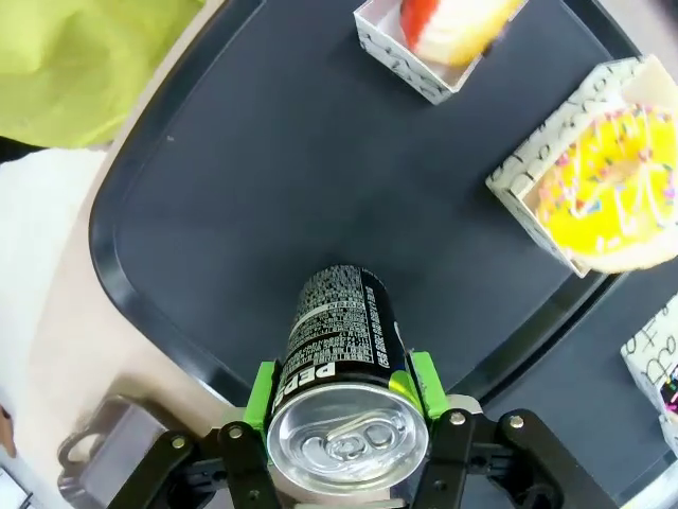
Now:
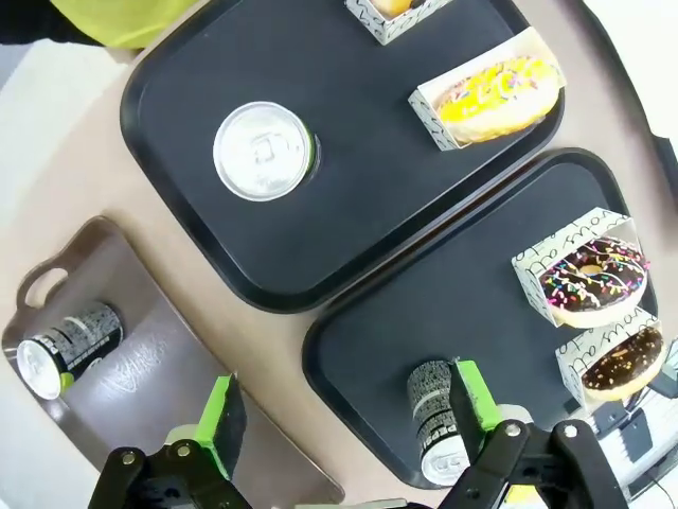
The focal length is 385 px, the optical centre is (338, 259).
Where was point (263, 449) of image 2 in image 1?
out of view
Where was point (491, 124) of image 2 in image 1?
[637, 262]
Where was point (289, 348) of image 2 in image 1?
hidden
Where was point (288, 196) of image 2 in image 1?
hidden
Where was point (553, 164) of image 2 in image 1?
hidden
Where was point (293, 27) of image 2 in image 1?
[293, 101]
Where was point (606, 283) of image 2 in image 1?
out of view
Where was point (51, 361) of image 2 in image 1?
out of view
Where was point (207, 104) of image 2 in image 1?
[200, 241]
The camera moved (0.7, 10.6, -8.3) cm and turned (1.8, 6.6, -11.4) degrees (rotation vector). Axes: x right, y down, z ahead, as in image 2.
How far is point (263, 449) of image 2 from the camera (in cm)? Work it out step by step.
In image 1: out of view, so can't triangulate
Depth by eye ≈ 37.6 cm
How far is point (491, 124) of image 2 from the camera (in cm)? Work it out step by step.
In image 1: (637, 262)
Lens distortion: too large to triangulate
Depth by eye ≈ 20.8 cm
